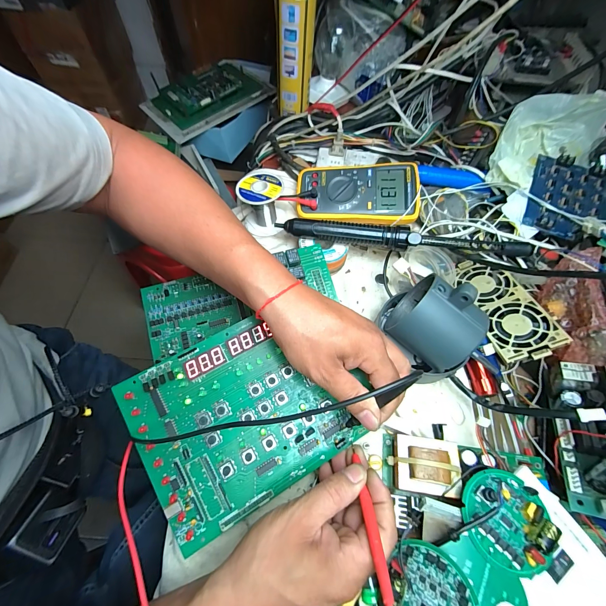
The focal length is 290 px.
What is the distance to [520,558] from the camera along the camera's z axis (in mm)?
228

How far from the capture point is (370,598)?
0.777ft

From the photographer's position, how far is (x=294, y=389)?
29.3 centimetres

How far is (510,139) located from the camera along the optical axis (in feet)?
1.418

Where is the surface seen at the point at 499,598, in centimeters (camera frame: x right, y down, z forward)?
(14.8, 22.4, 22.0)

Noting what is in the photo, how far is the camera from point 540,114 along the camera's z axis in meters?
0.430

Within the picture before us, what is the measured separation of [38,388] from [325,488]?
33.8cm

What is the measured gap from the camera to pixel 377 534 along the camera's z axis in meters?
0.206

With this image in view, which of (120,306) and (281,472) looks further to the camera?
(120,306)

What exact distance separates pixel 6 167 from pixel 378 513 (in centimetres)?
34.8

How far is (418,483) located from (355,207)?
0.347 m

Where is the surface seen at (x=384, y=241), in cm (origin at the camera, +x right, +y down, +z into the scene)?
(10.5, -7.9, 37.5)

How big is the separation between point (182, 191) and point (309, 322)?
0.162 meters

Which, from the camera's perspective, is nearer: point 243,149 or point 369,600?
point 369,600

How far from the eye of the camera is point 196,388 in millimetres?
281

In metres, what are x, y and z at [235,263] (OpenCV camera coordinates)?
(-0.056, -0.032, 0.239)

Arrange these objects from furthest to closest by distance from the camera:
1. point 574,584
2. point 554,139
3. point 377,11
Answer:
point 377,11
point 554,139
point 574,584

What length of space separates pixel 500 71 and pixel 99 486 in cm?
86.5

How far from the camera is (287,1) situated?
44.6 cm

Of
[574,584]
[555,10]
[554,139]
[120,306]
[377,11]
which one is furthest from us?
[120,306]

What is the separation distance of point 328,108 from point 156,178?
357 millimetres

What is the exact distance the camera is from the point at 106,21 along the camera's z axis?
1154 mm

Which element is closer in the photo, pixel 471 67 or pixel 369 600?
pixel 369 600
